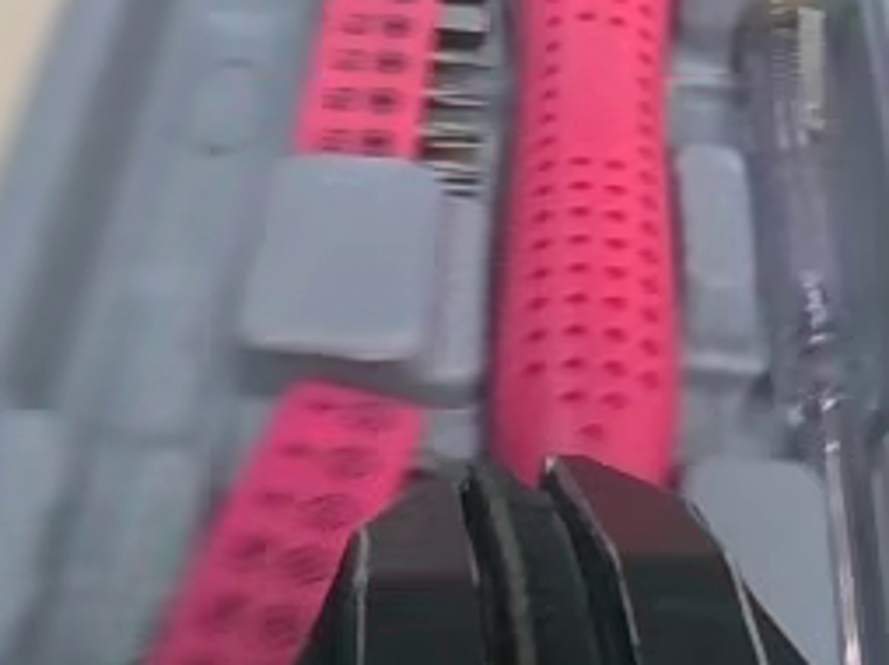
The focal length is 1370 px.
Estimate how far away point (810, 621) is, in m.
0.139
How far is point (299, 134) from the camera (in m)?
0.174
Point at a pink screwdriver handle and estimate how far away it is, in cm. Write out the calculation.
Location: (586, 299)
Endpoints: (509, 210), (670, 210)
Span in pixels = 670 - 509 = 161 px
Actual span: about 2.0 cm
Depth = focal length * actual span / span in pixels = 1370 * 2.0 / 161 = 17.0 cm
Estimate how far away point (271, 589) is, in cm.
13.4
